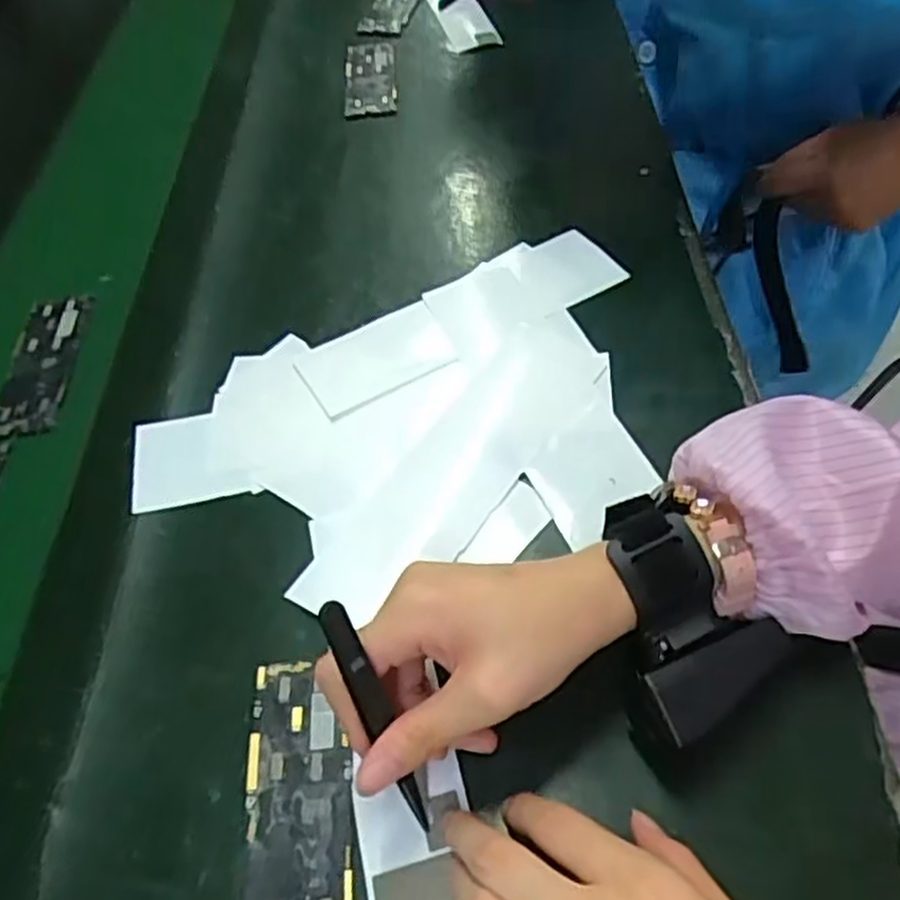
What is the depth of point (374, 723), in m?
0.288
